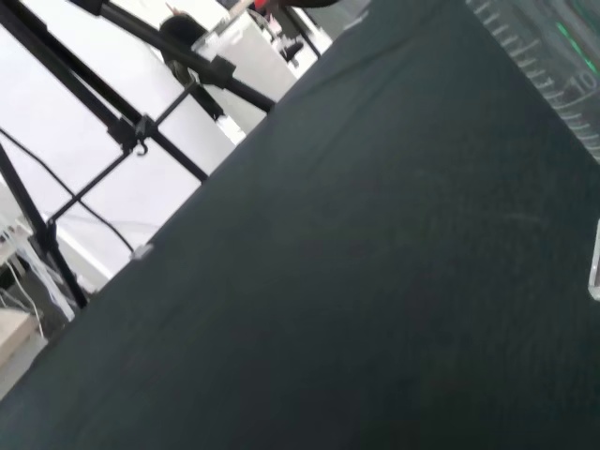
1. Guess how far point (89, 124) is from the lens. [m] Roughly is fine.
I'd say 2.33m.
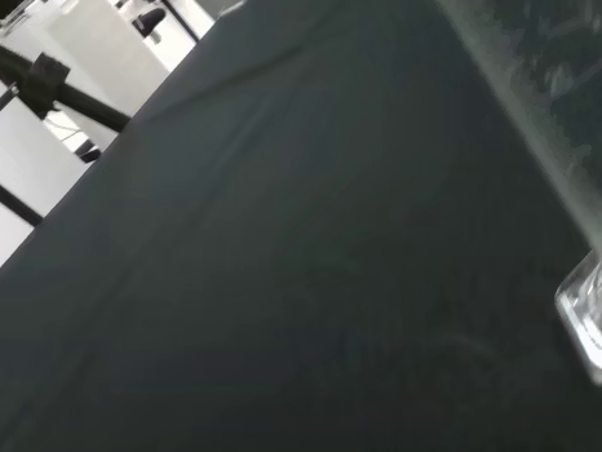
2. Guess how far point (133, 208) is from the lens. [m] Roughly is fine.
I'd say 0.54m.
